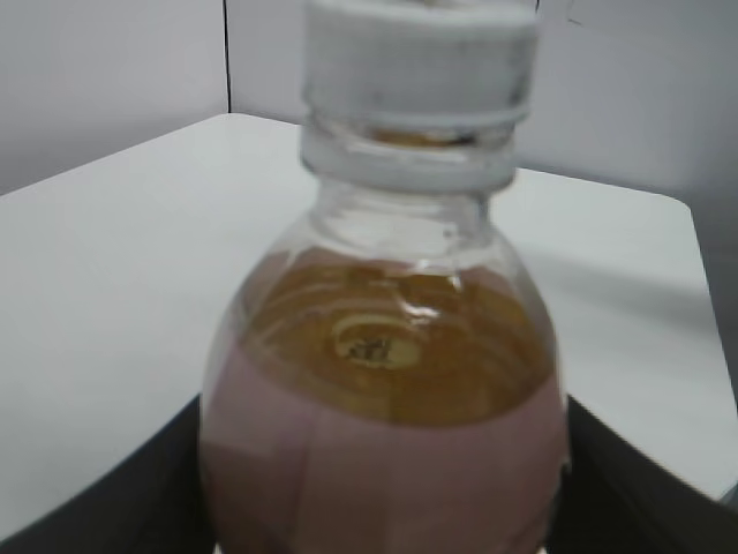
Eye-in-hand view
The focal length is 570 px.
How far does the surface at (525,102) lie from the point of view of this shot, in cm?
61.3 cm
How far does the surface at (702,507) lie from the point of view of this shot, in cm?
7.5 cm
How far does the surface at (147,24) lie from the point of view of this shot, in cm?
60.9 cm
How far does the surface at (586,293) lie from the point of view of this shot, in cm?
40.3 cm
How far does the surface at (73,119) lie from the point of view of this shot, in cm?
57.6 cm
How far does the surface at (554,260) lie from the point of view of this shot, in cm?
44.4 cm
